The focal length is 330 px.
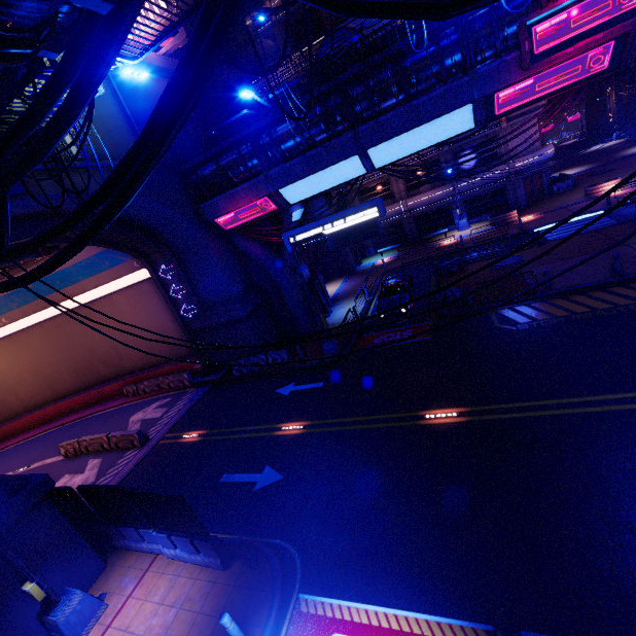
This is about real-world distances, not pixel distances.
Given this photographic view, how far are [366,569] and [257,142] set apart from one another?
17.9 metres

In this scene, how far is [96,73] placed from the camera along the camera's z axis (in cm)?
315

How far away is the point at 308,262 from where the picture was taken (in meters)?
33.9

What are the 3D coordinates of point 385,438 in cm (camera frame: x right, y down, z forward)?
(240, 430, 1180)

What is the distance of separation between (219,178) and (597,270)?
20150 mm

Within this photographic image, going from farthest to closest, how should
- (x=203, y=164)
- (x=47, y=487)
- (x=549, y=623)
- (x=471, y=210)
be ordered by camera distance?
(x=471, y=210)
(x=203, y=164)
(x=47, y=487)
(x=549, y=623)

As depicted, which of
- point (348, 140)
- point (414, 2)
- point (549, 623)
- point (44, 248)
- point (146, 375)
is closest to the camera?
point (414, 2)

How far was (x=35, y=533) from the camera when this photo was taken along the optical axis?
960cm

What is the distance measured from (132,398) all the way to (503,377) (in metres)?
24.9

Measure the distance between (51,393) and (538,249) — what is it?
3861 centimetres

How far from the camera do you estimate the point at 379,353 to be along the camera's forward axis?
57.3 feet

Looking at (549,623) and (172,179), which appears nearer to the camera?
(549,623)

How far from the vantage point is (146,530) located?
411 inches

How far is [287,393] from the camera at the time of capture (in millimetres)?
17255

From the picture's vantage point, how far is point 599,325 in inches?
510

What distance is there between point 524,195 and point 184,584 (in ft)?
124

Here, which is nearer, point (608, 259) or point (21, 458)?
point (608, 259)

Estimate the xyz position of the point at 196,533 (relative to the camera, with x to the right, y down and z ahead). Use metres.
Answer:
(-3.44, 6.06, 9.33)

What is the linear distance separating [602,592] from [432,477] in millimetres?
4034

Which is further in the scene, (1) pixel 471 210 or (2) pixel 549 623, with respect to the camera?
(1) pixel 471 210

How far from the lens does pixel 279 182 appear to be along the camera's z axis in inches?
672

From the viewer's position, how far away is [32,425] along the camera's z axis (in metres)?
27.5

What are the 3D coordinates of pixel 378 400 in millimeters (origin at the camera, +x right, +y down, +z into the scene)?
(2531, 3473, 13904)
